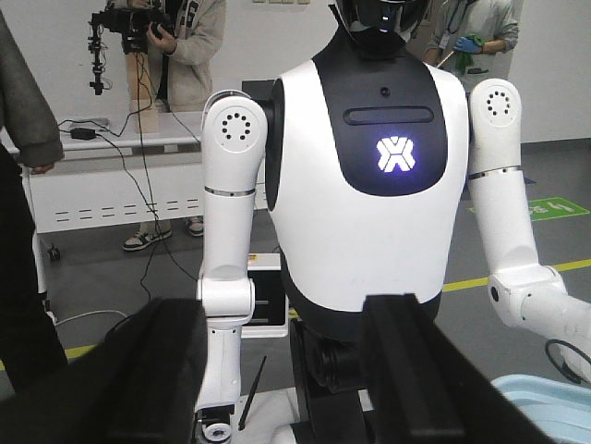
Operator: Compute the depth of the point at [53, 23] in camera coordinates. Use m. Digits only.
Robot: 2.9
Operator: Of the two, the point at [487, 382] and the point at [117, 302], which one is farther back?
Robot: point at [117, 302]
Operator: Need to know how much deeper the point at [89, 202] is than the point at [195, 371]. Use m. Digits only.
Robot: 2.0
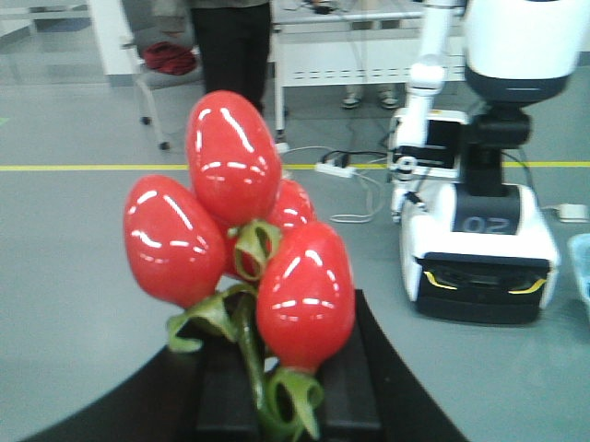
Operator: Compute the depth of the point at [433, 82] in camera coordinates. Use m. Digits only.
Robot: 1.3
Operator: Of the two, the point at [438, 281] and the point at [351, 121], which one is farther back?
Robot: point at [351, 121]
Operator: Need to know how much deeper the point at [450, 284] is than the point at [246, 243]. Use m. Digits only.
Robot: 1.4
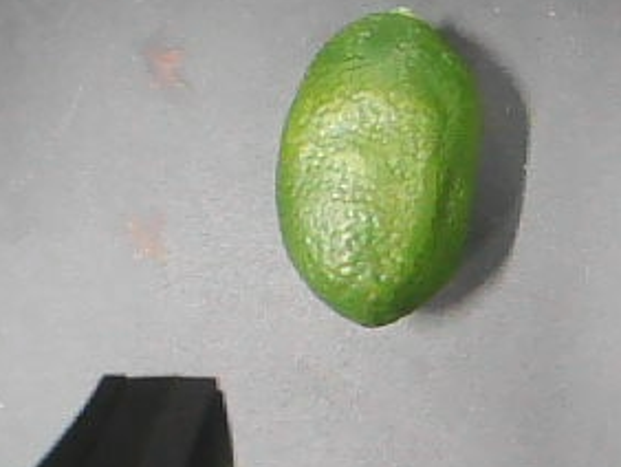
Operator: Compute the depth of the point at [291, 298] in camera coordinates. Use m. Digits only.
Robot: 0.3
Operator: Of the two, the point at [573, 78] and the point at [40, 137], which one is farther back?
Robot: point at [40, 137]
